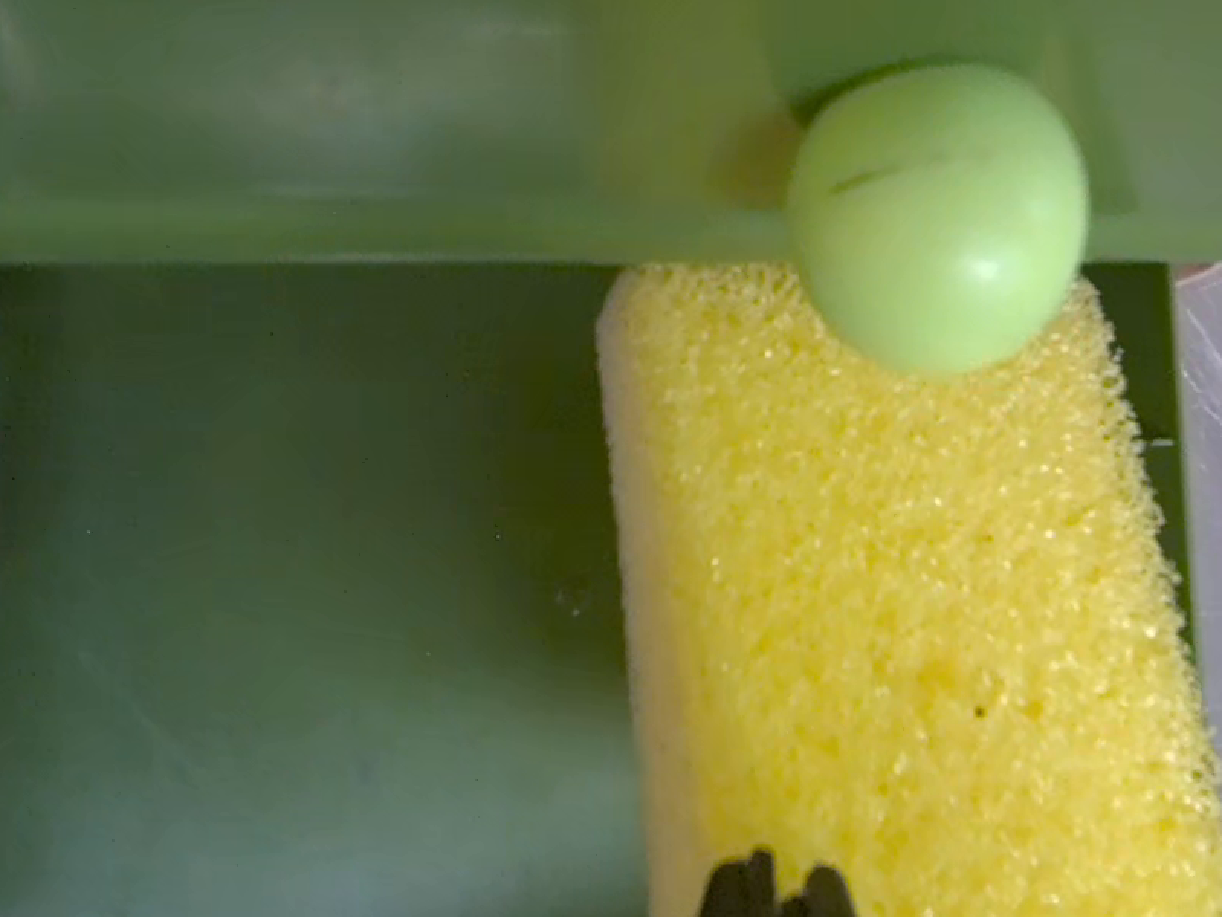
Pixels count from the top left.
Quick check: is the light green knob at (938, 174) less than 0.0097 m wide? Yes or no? no
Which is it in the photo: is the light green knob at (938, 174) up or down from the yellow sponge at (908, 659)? up
